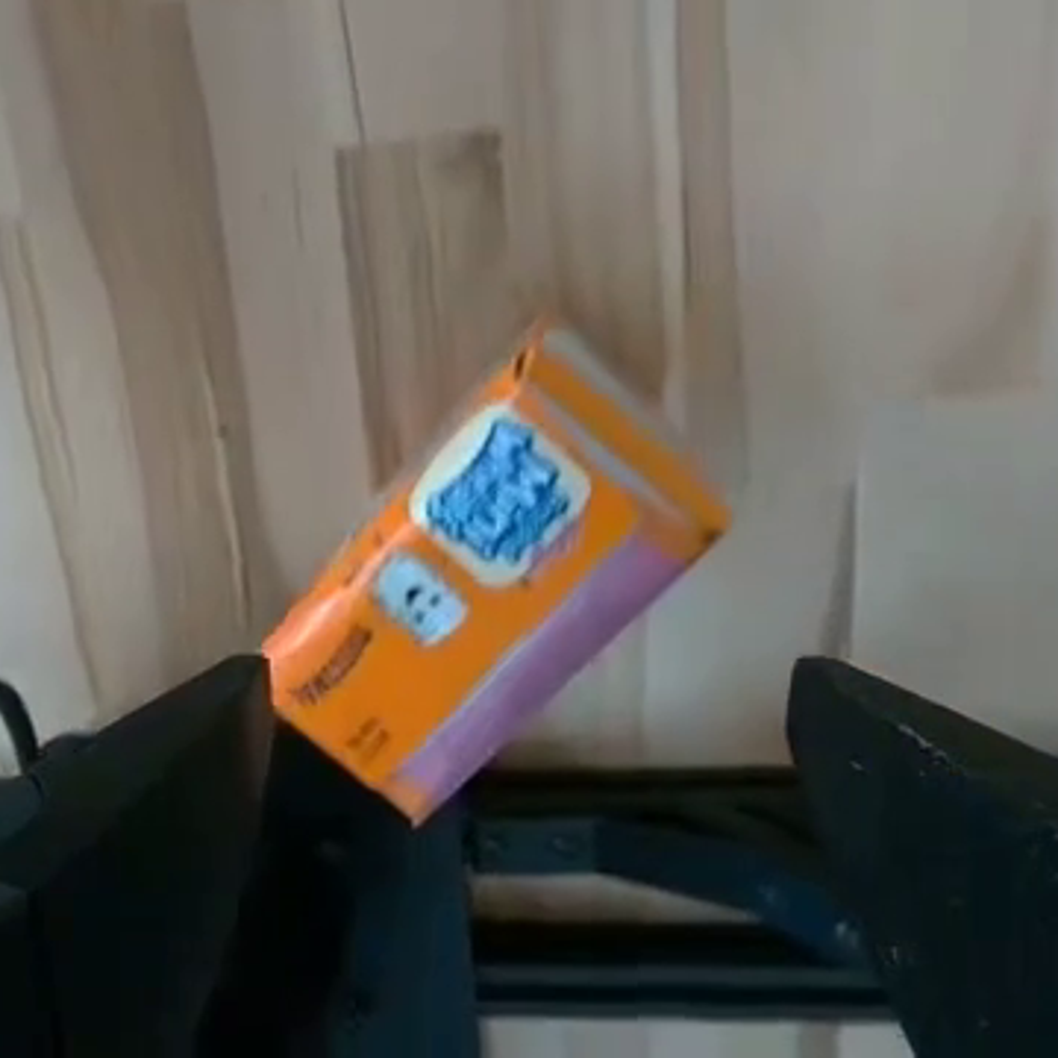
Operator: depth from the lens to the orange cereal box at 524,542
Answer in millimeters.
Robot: Approximately 140 millimeters.
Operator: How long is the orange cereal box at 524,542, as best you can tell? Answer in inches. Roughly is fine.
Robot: Approximately 3 inches.
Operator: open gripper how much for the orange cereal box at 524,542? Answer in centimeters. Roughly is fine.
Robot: Approximately 4 centimeters.
